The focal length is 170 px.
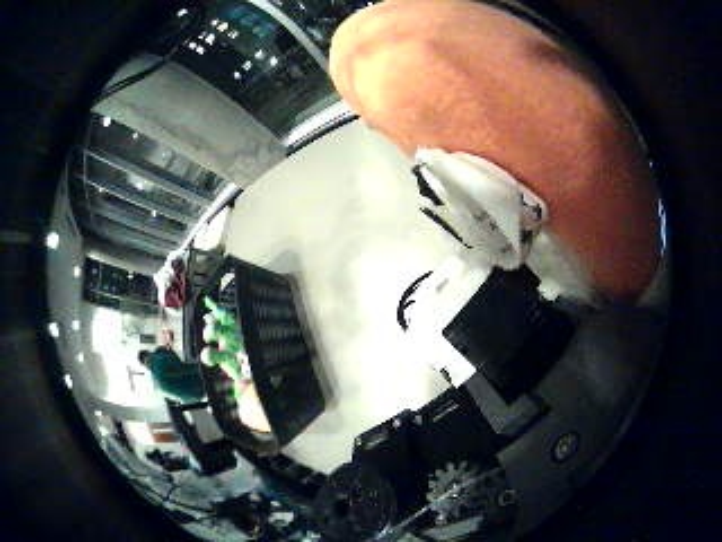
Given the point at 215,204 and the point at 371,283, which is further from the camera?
the point at 215,204

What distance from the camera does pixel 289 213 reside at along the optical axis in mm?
425

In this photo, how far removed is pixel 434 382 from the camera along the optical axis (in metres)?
0.210

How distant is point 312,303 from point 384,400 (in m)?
0.223

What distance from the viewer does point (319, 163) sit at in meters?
0.419

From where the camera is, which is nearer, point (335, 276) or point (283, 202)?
point (335, 276)

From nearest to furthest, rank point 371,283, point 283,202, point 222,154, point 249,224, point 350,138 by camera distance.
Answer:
point 371,283 → point 350,138 → point 283,202 → point 249,224 → point 222,154

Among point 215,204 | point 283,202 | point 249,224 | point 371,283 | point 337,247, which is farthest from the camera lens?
point 215,204

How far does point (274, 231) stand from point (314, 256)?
0.597ft

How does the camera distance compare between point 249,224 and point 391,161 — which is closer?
point 391,161

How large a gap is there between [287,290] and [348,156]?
35.1 centimetres

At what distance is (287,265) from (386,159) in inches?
12.99

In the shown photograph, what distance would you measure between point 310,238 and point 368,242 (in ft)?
0.474

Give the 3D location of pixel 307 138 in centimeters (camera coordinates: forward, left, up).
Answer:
(120.9, 43.4, 110.4)

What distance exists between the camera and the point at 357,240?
1.042 ft

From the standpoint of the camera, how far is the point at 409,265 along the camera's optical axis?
10.50 inches

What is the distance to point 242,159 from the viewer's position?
3.311ft

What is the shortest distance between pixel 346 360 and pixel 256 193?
25.15 inches

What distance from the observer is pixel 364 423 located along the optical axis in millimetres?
234

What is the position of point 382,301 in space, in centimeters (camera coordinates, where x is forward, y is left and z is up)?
(27.3, -3.9, -5.5)

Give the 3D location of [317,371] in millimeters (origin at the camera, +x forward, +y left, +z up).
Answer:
(297, 81, -203)

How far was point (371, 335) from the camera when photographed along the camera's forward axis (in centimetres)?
26.9

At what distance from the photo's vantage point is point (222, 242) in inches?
60.55
